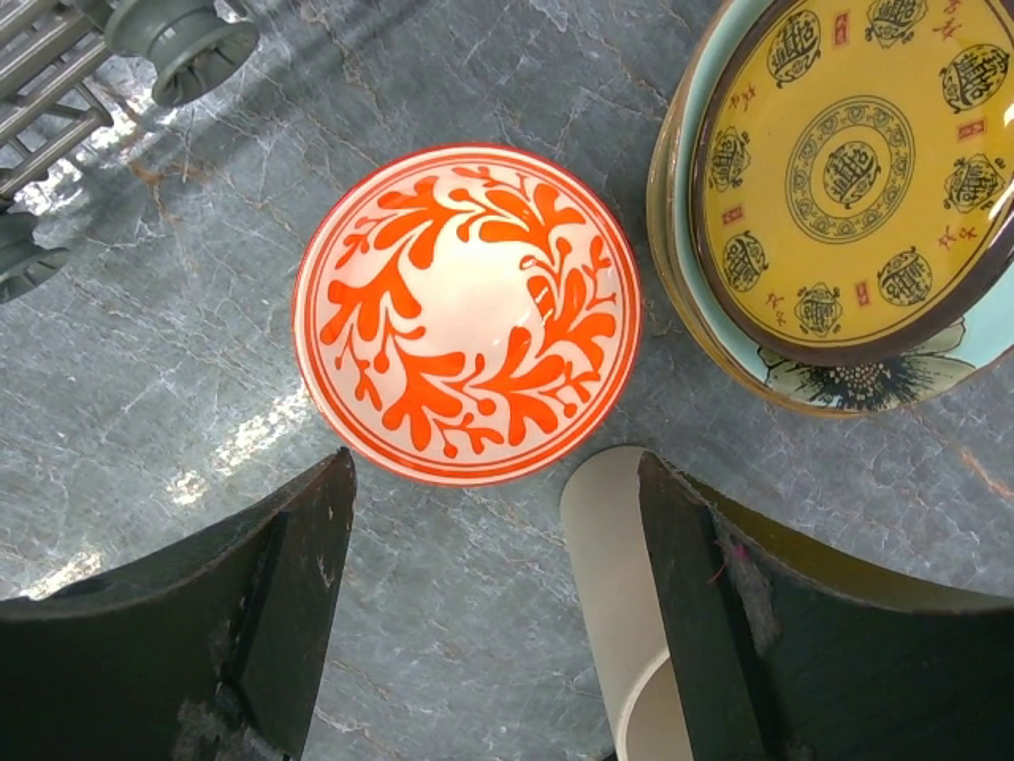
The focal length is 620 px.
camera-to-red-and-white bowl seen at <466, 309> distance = 24.6 cm
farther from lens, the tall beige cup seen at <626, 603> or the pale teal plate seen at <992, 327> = the pale teal plate
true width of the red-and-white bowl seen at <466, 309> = 11.3 cm
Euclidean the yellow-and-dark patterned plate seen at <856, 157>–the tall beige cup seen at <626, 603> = 19.0 cm
